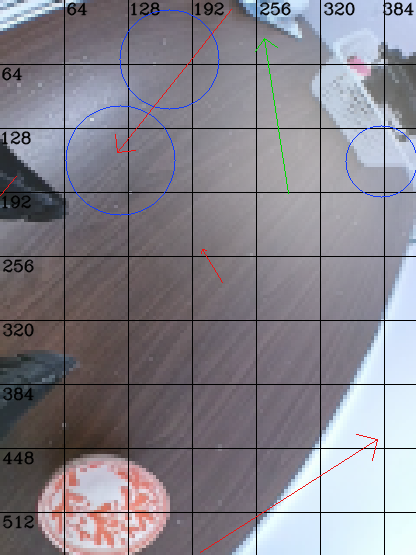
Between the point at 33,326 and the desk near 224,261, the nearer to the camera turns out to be the point at 33,326.
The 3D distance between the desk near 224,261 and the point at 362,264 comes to 286mm.
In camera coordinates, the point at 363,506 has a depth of 282mm.
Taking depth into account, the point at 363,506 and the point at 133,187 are 492mm apart.
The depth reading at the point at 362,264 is 460mm.
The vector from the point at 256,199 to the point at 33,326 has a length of 281mm.
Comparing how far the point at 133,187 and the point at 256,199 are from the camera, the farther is the point at 256,199.
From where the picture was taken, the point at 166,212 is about 288mm away.
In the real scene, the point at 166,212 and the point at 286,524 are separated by 465mm, point to point.
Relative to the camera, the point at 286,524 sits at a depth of 329mm.
